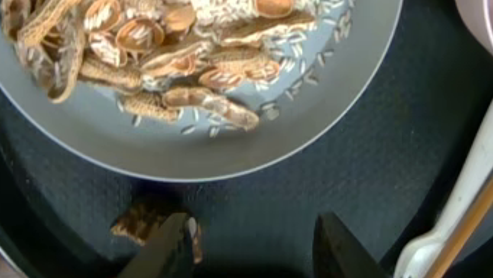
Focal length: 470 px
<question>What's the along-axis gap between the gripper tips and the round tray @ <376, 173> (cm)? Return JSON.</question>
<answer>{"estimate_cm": 14.0}</answer>
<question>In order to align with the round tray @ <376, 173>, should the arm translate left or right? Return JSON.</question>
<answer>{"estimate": "right"}</answer>
